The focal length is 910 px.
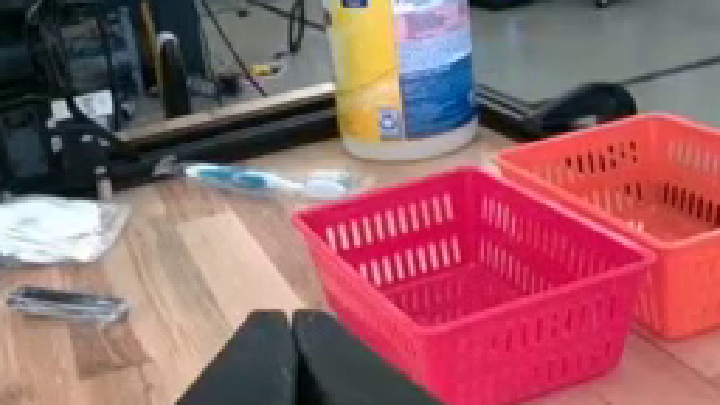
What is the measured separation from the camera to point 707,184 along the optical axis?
1.782 ft

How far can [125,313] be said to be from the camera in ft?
1.752

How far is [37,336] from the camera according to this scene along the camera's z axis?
20.45 inches

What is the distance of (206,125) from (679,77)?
3225mm

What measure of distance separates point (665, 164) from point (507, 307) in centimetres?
23.1

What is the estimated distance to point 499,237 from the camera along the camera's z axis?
0.510m

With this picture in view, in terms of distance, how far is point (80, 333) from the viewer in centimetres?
51.8

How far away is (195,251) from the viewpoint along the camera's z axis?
0.608 m

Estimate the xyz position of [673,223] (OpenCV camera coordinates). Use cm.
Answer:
(17.5, 1.2, 55.9)

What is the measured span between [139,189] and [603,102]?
363mm

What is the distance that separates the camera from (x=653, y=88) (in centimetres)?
365.1

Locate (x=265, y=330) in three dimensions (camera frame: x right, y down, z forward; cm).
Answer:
(-1.0, 1.4, 9.8)

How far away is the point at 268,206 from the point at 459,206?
0.182 meters

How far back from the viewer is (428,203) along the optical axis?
52.2cm

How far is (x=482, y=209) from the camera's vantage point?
52.0cm

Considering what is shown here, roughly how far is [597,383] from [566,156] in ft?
0.565

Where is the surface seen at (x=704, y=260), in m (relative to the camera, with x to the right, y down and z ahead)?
(0.146, 0.025, 0.426)
